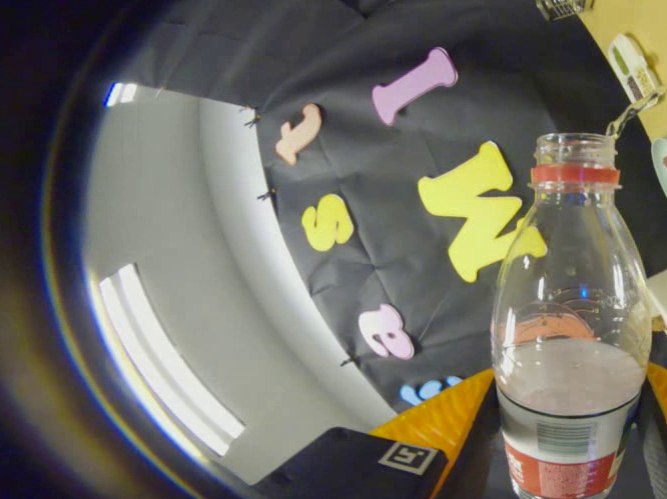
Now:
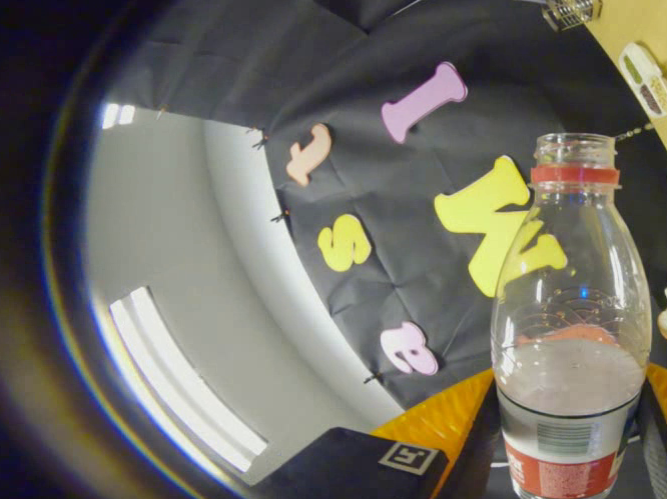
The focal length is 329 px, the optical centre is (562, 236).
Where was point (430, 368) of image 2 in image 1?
[406, 352]
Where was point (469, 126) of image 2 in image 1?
[457, 111]
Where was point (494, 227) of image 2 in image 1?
[476, 211]
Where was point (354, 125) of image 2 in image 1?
[344, 106]
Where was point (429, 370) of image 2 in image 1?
[405, 354]
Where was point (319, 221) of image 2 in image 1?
[305, 200]
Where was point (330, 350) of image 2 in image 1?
[309, 331]
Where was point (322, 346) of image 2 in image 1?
[303, 328]
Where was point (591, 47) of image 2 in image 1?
[582, 37]
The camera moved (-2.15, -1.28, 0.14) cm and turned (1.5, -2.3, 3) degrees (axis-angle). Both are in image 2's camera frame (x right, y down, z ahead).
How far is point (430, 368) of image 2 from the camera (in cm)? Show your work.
In image 1: (406, 352)
Lens distortion: too large to triangulate
Depth: about 107.2 cm
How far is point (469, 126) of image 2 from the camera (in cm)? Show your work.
In image 1: (457, 111)
Lens distortion: too large to triangulate
Depth: about 84.5 cm
